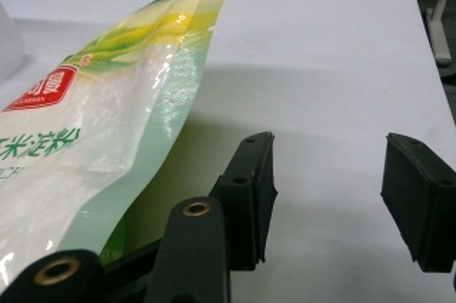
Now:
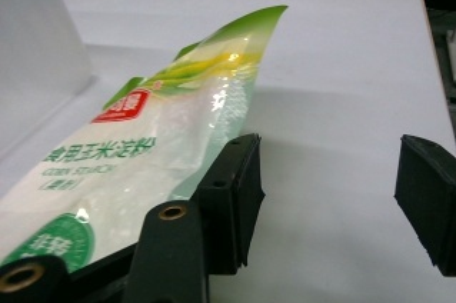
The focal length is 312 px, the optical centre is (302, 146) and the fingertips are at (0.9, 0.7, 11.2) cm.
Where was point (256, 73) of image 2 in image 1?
[209, 39]
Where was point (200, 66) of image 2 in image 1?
[139, 33]
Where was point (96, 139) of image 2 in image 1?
[7, 132]
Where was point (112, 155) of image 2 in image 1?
[22, 153]
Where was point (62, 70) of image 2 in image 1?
out of view
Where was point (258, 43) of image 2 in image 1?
[211, 1]
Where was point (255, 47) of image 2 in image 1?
[207, 6]
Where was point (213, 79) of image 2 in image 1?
[154, 48]
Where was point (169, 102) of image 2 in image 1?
[100, 81]
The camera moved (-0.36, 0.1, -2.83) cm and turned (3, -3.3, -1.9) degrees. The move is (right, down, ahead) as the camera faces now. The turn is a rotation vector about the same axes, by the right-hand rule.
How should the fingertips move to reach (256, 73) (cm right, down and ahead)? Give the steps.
In image 1: (209, 39)
Lens distortion: small
Corrected for the turn = (209, 39) rotated by (-3, 3.3, 1.9) degrees = (233, 56)
Disparity in x = 233 - 256 = -23 px
Pixels from centre = 233 - 302 = -69 px
Depth = (focal length * move right - pixels from centre * move ahead) / disparity = (312 * (-0.36) - (-69) * (-2.83)) / (-23) = (-112.32 - 195.27) / (-23) = -307.59 / (-23) = 13.4 cm
Right of the camera = (x - centre x) * depth / focal length = (256 - 302) * 13.4 / 312 = -2.0 cm
Down from the camera = (y - centre y) * depth / focal length = (73 - 146) * 13.4 / 312 = -3.1 cm
From the fingertips = (right, down, depth) - fingertips = (-2.0, -3.1, 13.4) - (0.9, 0.7, 11.2) = (-2.9, -3.8, 2.2) cm
Is that point where the fingertips would close? no
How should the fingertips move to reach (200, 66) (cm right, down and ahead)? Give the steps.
In image 1: (139, 33)
Lens distortion: small
Corrected for the turn = (139, 33) rotated by (-3, 3.3, 1.9) degrees = (167, 49)
Disparity in x = 167 - 200 = -33 px
Pixels from centre = 167 - 302 = -135 px
Depth = (focal length * move right - pixels from centre * move ahead) / disparity = (312 * (-0.36) - (-135) * (-2.83)) / (-33) = (-112.32 - 382.05) / (-33) = -494.37 / (-33) = 15.0 cm
Right of the camera = (x - centre x) * depth / focal length = (200 - 302) * 15.0 / 312 = -4.9 cm
Down from the camera = (y - centre y) * depth / focal length = (66 - 146) * 15.0 / 312 = -3.8 cm
From the fingertips = (right, down, depth) - fingertips = (-4.9, -3.8, 15.0) - (0.9, 0.7, 11.2) = (-5.8, -4.5, 3.8) cm
Is that point where the fingertips would close? no
